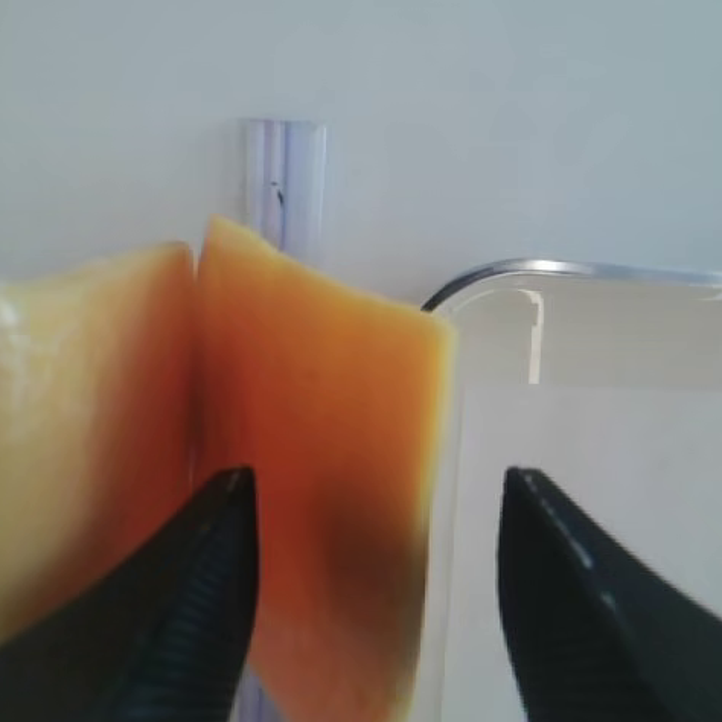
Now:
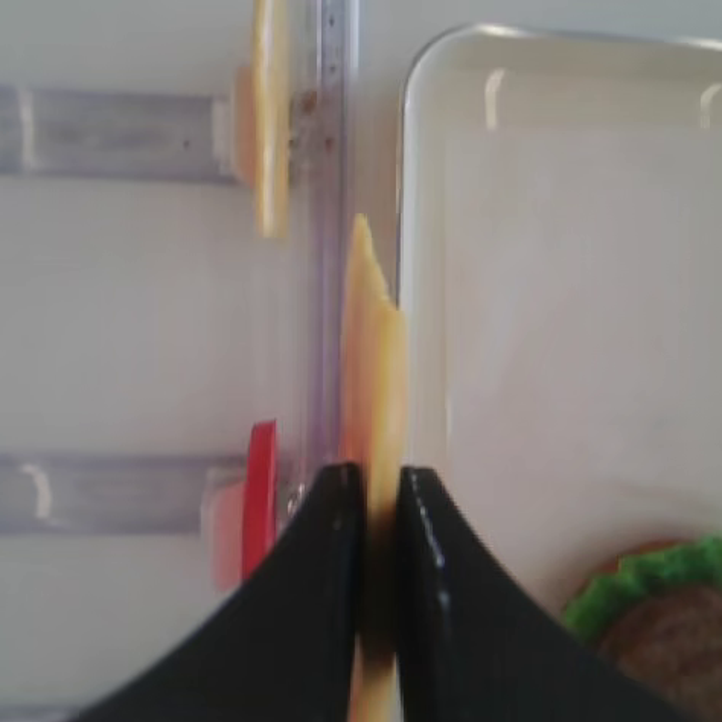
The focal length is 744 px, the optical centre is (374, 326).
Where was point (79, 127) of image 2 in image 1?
out of view
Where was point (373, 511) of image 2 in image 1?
moved
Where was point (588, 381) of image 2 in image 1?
out of view
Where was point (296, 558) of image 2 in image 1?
on the gripper
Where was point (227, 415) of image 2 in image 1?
out of view
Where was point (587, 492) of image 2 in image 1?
out of view
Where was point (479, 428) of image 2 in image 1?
out of view
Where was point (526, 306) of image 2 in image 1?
hidden
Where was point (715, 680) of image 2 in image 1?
out of view
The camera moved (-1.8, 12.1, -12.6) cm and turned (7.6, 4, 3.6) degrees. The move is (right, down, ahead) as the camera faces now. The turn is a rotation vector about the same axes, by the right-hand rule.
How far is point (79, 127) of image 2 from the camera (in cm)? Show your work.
In image 1: out of view, so can't triangulate
Depth ≈ 29.9 cm
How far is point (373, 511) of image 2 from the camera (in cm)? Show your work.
In image 1: it moved, so can't triangulate
Depth ≈ 10.7 cm
